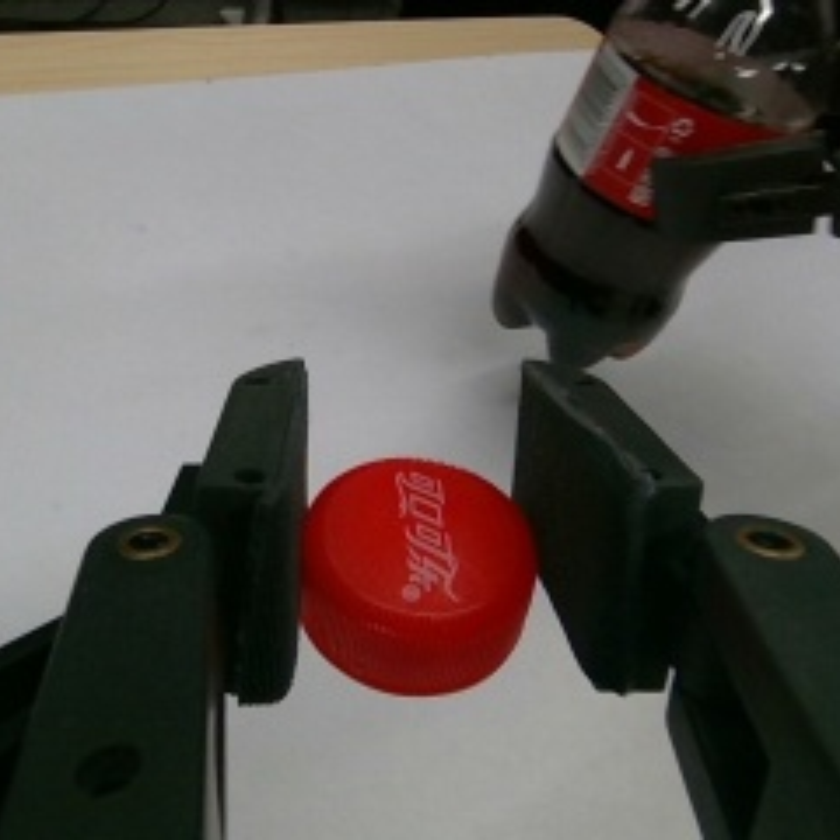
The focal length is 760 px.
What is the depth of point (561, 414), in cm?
9.5
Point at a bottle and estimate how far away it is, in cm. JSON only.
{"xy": [701, 78], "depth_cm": 19.3}
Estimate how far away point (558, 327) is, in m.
0.251
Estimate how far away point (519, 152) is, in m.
0.432
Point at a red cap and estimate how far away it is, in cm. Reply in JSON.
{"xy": [418, 551], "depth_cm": 9.3}
